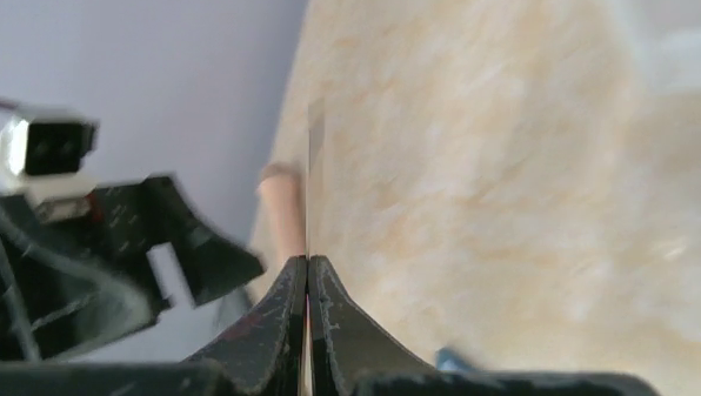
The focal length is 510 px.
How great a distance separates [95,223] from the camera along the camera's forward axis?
0.32 metres

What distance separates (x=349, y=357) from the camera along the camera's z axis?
0.08 metres

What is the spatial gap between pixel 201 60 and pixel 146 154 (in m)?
0.16

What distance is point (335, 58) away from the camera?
603 millimetres

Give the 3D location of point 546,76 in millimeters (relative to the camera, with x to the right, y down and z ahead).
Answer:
(124, -77, 330)

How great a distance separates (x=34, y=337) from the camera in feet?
0.85

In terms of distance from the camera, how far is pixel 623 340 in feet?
0.87

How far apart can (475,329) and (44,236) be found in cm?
27.5

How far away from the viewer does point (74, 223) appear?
31.6cm

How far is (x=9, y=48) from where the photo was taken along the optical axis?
62.7cm

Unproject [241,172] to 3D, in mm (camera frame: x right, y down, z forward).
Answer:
(-177, -42, 814)

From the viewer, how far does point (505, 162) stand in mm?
351

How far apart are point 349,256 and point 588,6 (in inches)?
11.92

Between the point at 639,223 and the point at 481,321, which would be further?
the point at 481,321

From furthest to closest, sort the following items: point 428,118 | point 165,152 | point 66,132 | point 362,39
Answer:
1. point 165,152
2. point 362,39
3. point 428,118
4. point 66,132

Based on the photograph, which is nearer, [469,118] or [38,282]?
[38,282]

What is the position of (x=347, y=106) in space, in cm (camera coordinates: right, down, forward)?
(-0.4, -10.1, 56.3)

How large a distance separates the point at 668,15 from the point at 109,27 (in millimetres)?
662

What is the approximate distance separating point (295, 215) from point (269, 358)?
0.55 metres

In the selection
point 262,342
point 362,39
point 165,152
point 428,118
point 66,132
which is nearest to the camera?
point 262,342

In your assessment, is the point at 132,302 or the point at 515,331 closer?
the point at 132,302

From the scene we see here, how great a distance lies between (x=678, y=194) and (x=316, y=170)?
0.41 meters

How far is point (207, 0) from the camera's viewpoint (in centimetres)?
71.5
